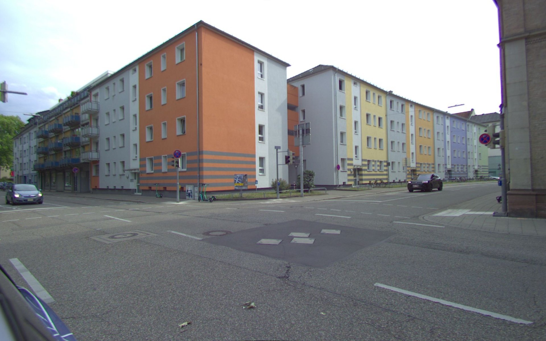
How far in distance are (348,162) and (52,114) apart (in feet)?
158

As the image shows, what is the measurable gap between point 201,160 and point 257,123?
6.63m

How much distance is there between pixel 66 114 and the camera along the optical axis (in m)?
41.9

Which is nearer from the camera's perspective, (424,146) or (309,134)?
(309,134)

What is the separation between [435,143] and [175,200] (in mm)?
44890

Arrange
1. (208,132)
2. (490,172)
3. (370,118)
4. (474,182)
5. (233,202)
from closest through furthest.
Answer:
(233,202) < (208,132) < (370,118) < (474,182) < (490,172)

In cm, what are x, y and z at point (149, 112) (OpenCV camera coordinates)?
(-1078, -502, 2568)

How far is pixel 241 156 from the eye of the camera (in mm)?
22797

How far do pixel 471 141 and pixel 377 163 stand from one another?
126 feet

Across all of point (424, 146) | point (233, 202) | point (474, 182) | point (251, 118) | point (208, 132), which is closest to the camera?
point (233, 202)

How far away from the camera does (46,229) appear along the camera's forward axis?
9.83m

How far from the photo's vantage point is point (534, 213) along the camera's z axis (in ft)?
30.0

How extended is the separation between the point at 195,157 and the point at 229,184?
3.24m

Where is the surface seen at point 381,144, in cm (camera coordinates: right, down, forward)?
(1470, -312, 3689)

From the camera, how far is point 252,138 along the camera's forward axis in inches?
940

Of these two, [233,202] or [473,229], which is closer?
[473,229]

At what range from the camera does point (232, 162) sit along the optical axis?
2209cm

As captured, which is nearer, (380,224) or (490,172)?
(380,224)

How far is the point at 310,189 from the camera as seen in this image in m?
23.1

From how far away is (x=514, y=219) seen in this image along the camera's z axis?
947 centimetres

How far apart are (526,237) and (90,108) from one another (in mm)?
37601

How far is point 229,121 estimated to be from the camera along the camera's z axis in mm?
21950

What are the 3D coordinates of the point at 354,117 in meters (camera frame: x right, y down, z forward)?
(9.66, -5.75, 32.01)
